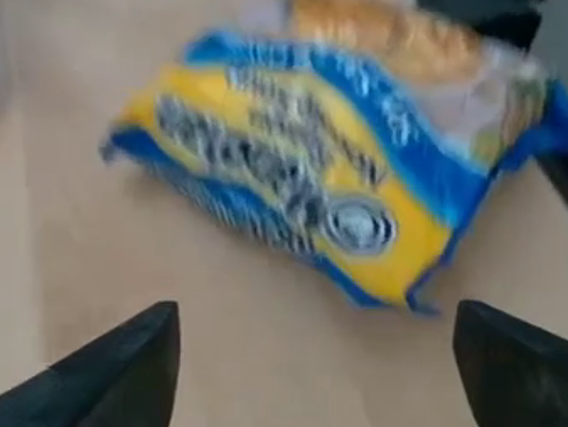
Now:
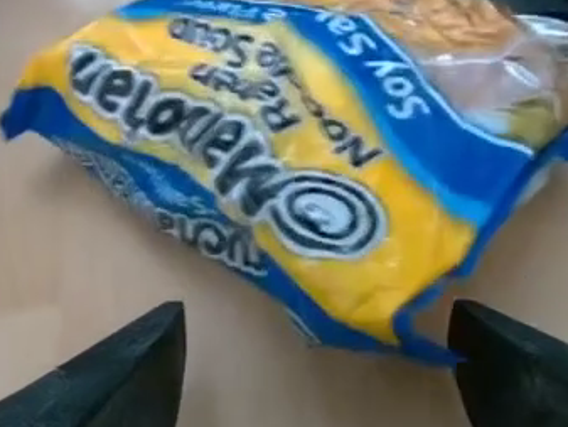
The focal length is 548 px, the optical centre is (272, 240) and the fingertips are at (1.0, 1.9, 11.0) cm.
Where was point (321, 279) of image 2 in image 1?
[358, 270]
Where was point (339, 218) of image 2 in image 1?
[366, 227]
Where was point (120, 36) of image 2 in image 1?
[191, 86]
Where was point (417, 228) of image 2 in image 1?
[416, 231]
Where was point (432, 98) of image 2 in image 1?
[420, 129]
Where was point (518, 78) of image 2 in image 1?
[479, 107]
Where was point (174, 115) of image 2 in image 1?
[242, 151]
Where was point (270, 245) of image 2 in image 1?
[324, 247]
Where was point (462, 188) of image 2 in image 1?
[443, 200]
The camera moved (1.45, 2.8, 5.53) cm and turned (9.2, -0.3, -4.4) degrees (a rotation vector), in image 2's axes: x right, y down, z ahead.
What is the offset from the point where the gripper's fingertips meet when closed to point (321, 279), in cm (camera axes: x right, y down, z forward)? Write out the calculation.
Match in image 1: (358, 270)
Lens distortion: small
With the camera's turn undone = (358, 270) rotated by (-9.2, 0.3, 4.4) degrees = (357, 367)
Disparity in y = 367 - 279 = 88 px
Pixels from centre = 367 - 240 = 127 px
Depth = (focal length × move down - pixels from centre × move ahead) / disparity = (548 × 2.8 - 127 × 5.53) / 88 = (1534.4 - 702.31) / 88 = 832.09 / 88 = 9.5 cm
Right of the camera = (x - centre x) × depth / focal length = (321 - 272) × 9.5 / 548 = 0.8 cm
Down from the camera = (y - centre y) × depth / focal length = (279 - 240) × 9.5 / 548 = 0.7 cm
From the fingertips = (right, down, depth) - fingertips = (0.8, 0.7, 9.5) - (1.0, 1.9, 11.0) = (-0.2, -1.2, -1.5) cm
Between the fingers? maybe
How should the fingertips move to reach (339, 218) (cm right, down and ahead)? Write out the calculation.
Match in image 1: (366, 227)
Lens distortion: small
With the camera's turn undone = (366, 227) rotated by (-9.2, 0.3, 4.4) degrees = (367, 323)
Disparity in y = 323 - 218 = 105 px
Pixels from centre = 323 - 240 = 83 px
Depth = (focal length × move down - pixels from centre × move ahead) / disparity = (548 × 2.8 - 83 × 5.53) / 105 = (1534.4 - 458.99) / 105 = 1075.41 / 105 = 10.2 cm
Right of the camera = (x - centre x) × depth / focal length = (339 - 272) × 10.2 / 548 = 1.2 cm
Down from the camera = (y - centre y) × depth / focal length = (218 - 240) × 10.2 / 548 = -0.4 cm
From the fingertips = (right, down, depth) - fingertips = (1.2, -0.4, 10.2) - (1.0, 1.9, 11.0) = (0.2, -2.3, -0.8) cm
Between the fingers? no
